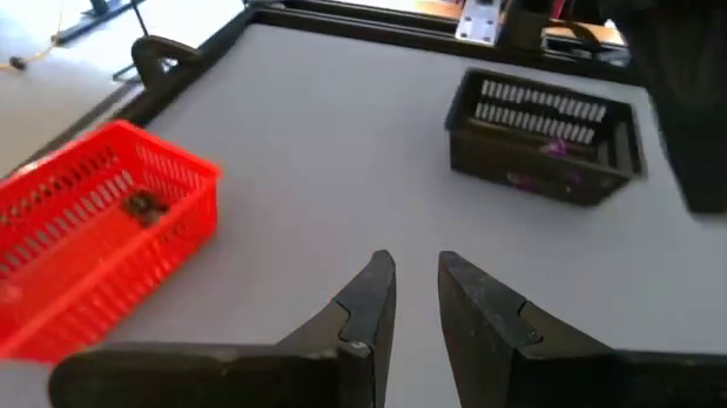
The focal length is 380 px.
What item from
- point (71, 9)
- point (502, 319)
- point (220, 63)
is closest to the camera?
point (502, 319)

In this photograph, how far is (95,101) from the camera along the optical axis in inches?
72.60

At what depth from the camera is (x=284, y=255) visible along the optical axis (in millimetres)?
282

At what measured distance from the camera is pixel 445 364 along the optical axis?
233 mm

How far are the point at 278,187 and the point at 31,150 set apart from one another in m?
1.838

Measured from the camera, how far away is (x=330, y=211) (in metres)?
0.311

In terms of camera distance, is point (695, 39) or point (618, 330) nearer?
point (695, 39)

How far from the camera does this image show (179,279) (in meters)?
0.267

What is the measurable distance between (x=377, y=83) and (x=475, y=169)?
0.569 ft

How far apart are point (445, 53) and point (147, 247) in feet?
1.372

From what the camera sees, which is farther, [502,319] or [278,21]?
[278,21]

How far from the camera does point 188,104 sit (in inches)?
15.90

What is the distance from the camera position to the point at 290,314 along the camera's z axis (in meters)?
0.251

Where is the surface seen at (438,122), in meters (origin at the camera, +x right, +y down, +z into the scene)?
(0.078, -0.085, 0.394)

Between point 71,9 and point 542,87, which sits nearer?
point 542,87

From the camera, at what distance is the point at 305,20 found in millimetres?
523

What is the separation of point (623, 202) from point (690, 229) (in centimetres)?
5.3

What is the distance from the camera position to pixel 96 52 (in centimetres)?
213.6

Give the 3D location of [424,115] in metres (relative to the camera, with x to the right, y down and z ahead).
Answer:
(0.065, -0.094, 0.402)

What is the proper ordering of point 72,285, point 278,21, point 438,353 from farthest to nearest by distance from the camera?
point 278,21 > point 72,285 > point 438,353

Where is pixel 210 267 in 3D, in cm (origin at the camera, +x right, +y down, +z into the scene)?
(-11.0, 4.6, 27.4)

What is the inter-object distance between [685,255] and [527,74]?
0.271 meters

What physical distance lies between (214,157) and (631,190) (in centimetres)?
38.1
